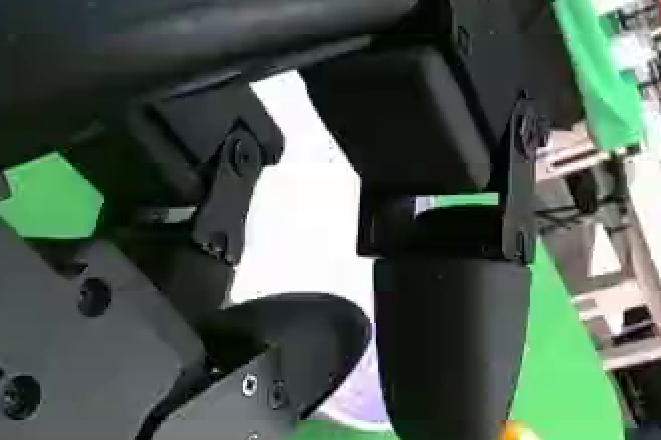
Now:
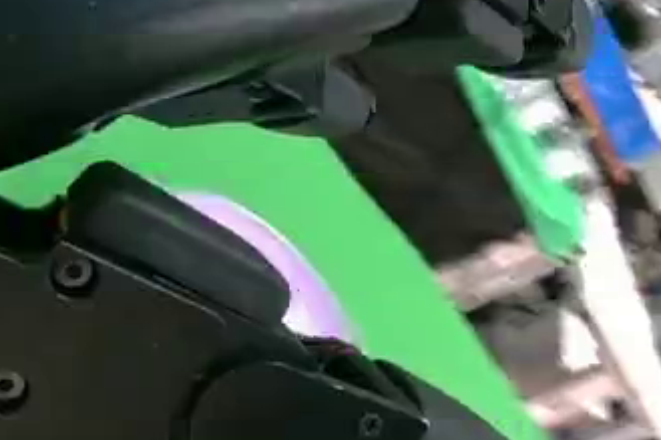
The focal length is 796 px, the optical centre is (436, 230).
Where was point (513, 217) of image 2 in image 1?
[572, 107]
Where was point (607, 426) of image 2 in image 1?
[619, 343]
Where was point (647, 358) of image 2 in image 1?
out of view
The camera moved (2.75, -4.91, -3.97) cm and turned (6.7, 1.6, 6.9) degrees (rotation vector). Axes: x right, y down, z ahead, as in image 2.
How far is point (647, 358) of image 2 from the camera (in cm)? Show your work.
In image 1: out of view, so can't triangulate
Depth by eye ≈ 170.5 cm
